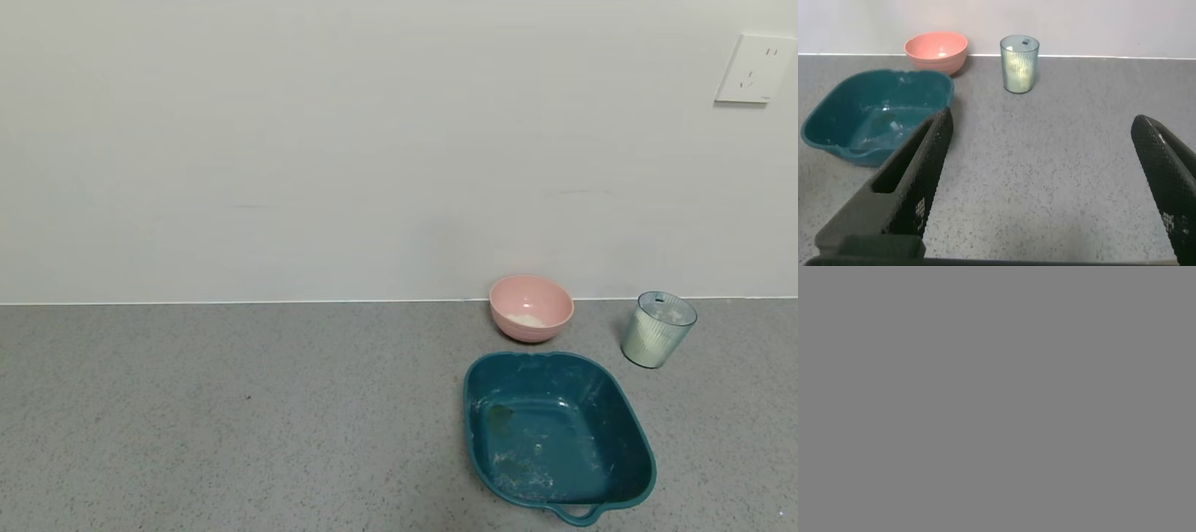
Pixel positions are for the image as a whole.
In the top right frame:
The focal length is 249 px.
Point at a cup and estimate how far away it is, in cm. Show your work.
Location: (1019, 63)
Endpoints: (1019, 35), (1019, 93)
Span in the image = 93 − 35 = 58 px
Physical span ≈ 13.2 cm
Distance = focal length × physical span ÷ span in the image = 249 × 13.2 ÷ 58 = 56.7 cm
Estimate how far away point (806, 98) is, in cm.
54.2
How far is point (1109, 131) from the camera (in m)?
0.50
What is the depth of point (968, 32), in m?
0.66
